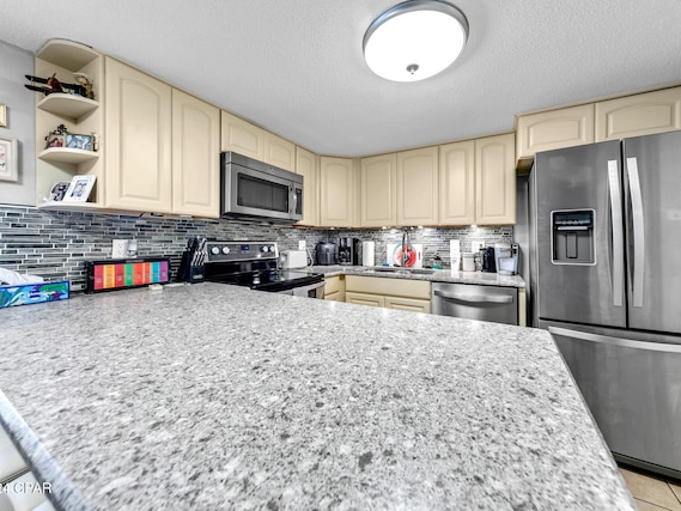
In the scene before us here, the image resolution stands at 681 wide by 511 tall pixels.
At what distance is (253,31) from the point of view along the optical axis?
138 cm

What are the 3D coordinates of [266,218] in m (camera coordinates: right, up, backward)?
(-0.64, 0.33, -2.56)

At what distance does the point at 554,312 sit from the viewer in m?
1.76

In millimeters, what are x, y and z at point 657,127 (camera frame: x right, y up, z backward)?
(2032, 819, -1788)

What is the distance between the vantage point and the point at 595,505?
260 millimetres

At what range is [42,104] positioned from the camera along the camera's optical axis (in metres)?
1.56

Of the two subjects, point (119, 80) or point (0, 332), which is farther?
point (119, 80)

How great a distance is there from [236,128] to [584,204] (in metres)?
2.42

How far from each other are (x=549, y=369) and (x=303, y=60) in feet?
5.75

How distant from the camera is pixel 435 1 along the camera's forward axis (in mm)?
1151

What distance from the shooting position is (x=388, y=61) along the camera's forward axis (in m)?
1.40

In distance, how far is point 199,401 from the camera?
47 cm

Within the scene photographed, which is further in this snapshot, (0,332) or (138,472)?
(0,332)

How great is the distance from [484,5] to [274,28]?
3.00 feet

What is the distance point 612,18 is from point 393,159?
6.47 feet

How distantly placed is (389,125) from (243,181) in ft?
4.18

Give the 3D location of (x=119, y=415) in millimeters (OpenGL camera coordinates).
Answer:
(-322, -234, -435)

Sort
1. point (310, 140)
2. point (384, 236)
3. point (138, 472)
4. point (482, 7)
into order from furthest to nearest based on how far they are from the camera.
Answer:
point (384, 236)
point (310, 140)
point (482, 7)
point (138, 472)

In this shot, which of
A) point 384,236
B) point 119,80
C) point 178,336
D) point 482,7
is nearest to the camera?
point 178,336

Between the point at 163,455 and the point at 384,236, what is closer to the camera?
the point at 163,455

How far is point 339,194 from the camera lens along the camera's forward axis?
329 cm

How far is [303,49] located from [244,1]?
35 cm

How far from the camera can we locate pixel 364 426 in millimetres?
393
